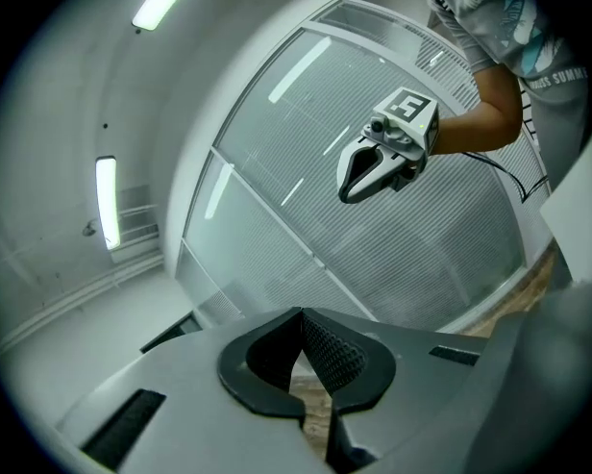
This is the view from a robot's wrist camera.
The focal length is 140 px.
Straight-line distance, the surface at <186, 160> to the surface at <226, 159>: 63.2 cm.
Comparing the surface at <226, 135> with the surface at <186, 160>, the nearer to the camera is the surface at <226, 135>.
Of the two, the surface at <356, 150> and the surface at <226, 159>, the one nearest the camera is the surface at <356, 150>.
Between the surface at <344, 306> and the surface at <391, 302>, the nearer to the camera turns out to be the surface at <391, 302>.
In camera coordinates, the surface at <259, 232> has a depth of 109.8 cm.
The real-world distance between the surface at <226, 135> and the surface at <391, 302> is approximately 178.6 cm.
